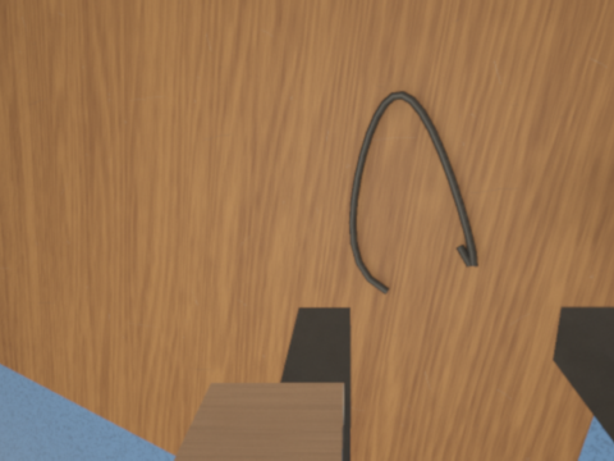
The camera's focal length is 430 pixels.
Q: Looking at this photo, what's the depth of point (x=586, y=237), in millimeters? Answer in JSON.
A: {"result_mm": 258}
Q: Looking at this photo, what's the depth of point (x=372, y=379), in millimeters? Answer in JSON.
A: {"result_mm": 348}
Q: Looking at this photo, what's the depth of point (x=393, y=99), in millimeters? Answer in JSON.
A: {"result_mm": 292}
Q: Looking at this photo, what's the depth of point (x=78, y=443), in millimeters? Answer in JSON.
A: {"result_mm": 2200}
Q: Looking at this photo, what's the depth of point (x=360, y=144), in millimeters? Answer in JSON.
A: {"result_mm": 314}
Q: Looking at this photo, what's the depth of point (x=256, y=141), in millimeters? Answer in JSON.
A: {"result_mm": 354}
